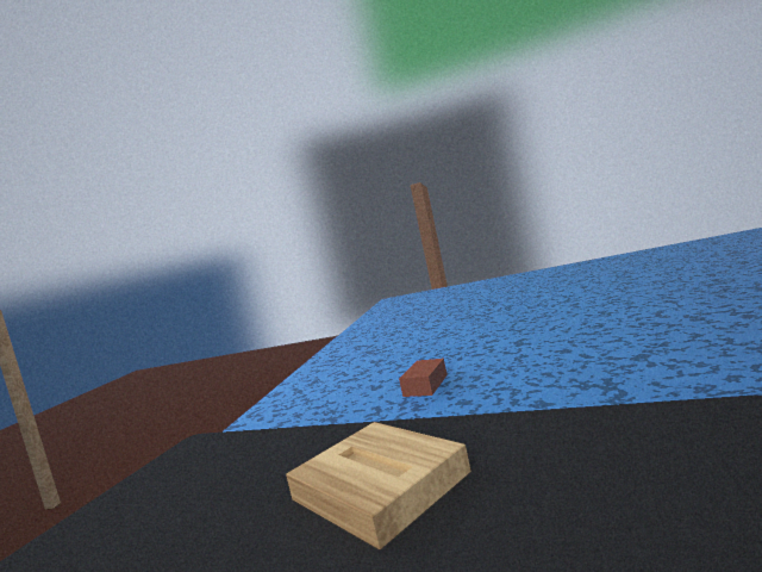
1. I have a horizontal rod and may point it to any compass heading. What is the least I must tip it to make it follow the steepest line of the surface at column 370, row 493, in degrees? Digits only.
0
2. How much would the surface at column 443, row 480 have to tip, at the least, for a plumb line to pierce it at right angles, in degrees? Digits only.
90
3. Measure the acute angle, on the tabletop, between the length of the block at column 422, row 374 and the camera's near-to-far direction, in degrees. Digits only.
25
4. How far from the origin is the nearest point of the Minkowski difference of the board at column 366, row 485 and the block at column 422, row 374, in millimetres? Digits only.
77
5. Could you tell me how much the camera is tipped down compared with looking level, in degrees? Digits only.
6
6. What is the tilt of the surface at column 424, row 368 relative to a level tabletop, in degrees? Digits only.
1
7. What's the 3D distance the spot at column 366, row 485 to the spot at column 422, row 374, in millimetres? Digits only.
151
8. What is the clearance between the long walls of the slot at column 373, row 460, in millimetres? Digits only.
10
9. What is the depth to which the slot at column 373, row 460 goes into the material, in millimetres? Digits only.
4
